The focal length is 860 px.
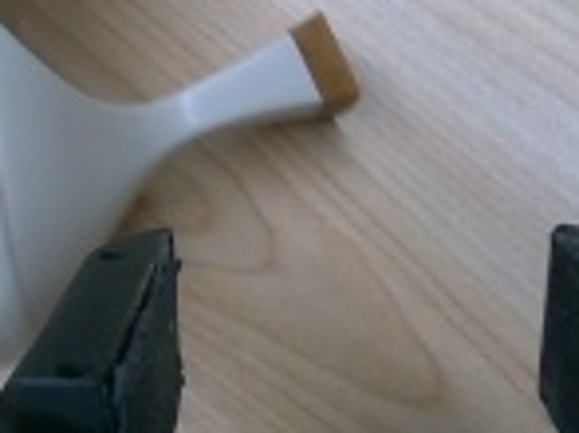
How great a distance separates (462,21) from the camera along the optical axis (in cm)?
15.9

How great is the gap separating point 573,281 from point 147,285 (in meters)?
0.045

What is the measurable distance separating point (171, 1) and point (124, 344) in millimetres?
102

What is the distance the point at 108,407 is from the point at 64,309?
1.6 cm

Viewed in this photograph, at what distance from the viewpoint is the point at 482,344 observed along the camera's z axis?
14.4 centimetres

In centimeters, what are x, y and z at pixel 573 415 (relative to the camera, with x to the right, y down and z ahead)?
(3.1, 2.1, 9.2)

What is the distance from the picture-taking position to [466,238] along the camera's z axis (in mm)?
149

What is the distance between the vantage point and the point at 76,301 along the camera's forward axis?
84 millimetres

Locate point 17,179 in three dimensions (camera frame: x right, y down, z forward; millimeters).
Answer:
(-36, -5, 113)

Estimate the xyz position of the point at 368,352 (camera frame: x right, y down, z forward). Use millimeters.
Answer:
(13, 23, 145)

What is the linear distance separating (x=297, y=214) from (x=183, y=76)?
0.113 feet

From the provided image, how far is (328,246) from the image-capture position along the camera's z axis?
0.150 m

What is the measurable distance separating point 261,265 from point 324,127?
28mm

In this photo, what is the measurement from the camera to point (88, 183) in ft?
0.408

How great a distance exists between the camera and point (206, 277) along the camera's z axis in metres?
0.151

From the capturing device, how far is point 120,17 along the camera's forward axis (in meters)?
0.165

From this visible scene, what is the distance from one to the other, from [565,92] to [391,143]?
32mm

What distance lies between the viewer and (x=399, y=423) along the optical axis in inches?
5.60
